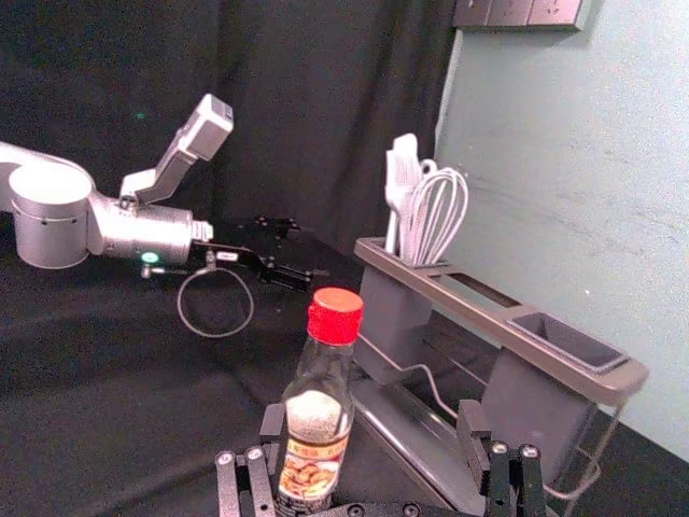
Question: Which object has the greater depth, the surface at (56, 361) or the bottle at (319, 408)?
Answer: the surface at (56, 361)

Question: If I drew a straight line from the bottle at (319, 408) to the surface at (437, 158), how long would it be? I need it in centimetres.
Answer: 85.4cm

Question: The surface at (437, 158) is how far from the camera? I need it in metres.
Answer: 1.000m

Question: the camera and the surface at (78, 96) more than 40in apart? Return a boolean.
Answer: false

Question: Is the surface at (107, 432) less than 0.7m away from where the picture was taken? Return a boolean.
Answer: true

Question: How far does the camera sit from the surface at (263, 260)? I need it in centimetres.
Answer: 44.5cm

